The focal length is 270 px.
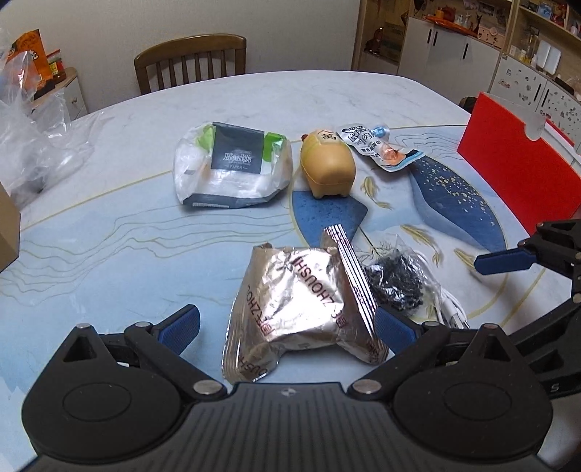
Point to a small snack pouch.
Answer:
(380, 146)

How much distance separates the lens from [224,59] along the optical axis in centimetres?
92.1

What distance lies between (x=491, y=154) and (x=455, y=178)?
7.5 centimetres

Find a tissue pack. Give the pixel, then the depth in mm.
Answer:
(232, 165), 232 mm

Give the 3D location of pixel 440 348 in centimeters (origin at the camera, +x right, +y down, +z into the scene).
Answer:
(5.4, 3.7, 7.9)

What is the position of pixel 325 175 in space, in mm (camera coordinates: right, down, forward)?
(33, -57, 227)

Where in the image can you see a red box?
(519, 174)

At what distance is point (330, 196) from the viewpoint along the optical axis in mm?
254

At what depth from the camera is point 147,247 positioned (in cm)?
20.7

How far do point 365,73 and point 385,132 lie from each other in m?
0.38

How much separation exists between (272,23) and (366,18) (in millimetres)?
2216

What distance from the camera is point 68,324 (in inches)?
6.06

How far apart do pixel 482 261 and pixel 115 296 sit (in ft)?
0.98

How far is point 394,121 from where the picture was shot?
1.262 ft

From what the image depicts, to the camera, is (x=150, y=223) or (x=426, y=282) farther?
(x=150, y=223)

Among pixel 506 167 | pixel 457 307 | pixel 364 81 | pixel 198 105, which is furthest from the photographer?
pixel 364 81

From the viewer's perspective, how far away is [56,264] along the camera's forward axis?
0.612 feet

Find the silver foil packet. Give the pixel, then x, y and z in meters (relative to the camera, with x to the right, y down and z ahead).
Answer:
(301, 309), at (0.007, 0.035, 0.140)

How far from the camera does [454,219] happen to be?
248 millimetres

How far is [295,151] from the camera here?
301mm

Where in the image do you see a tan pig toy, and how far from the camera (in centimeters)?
[328,165], 22.4 centimeters

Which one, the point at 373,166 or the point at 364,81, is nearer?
the point at 373,166
